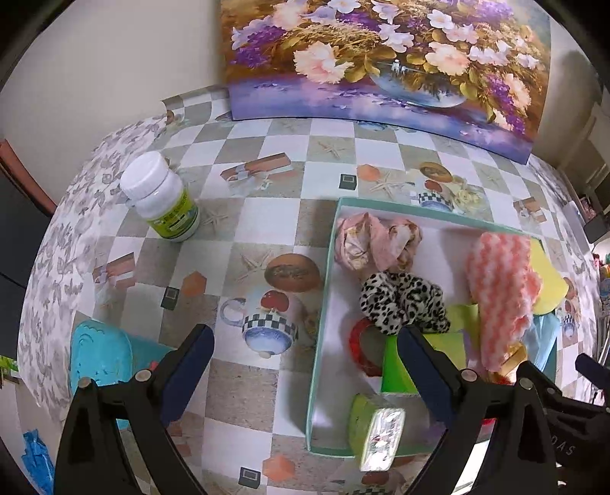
The 3D distance between the desk at [267, 213] and the white bottle at [160, 198] comes to 5 inches.
The white bottle at [160, 198] appears at a camera distance of 7 inches.
Comparing the desk at [267, 213] and the point at [273, 152], the smaller distance from the camera belongs to the desk at [267, 213].
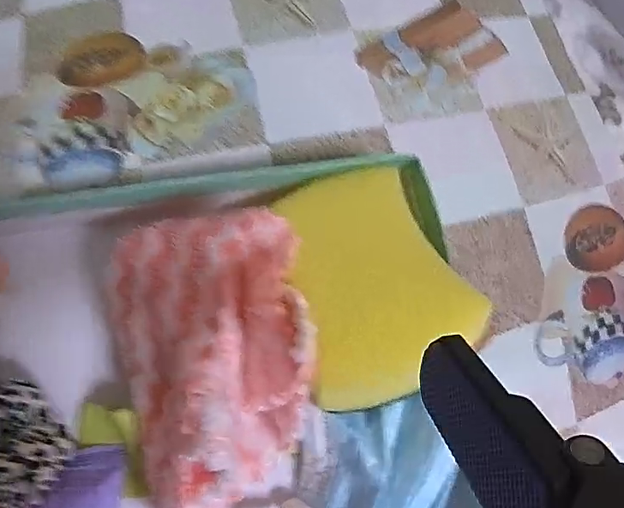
The 3D distance between the pink-and-white cloth at [214, 341] and the leopard scrunchie at [17, 435] comes to 4 inches.
The pink-and-white cloth at [214, 341] appears at a camera distance of 7 inches.
Comparing the blue face mask at [386, 486] and the point at [512, 386], the smaller distance from the camera belongs to the blue face mask at [386, 486].
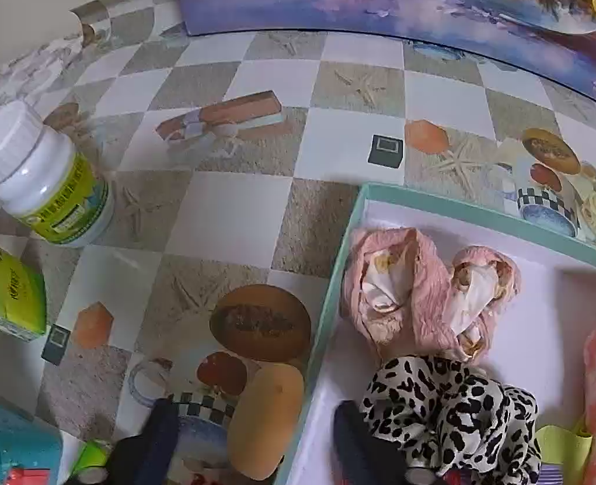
The 3D distance between the tan sponge at [267, 421] and the leopard scrunchie at [456, 415] comes to 3 inches.
The tan sponge at [267, 421] appears at a camera distance of 5 inches.
Comparing the leopard scrunchie at [456, 415] and the teal-rimmed white box at [547, 319], the smaller distance from the camera belongs to the leopard scrunchie.
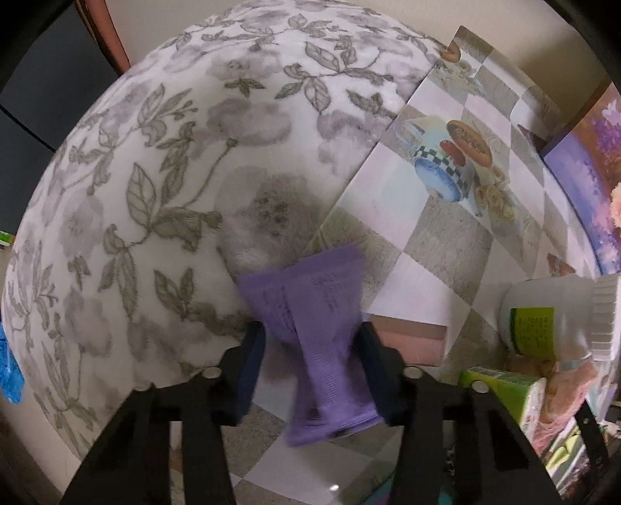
The 3D distance between the floral fleece blanket at [155, 194] and the checkered tablecloth at [446, 241] comes to 8 inches.
The checkered tablecloth at [446, 241] appears at a camera distance of 5 inches.
Comparing the folded purple face mask at [303, 288] and the floral fleece blanket at [155, 194], the smaller distance from the camera belongs to the folded purple face mask.
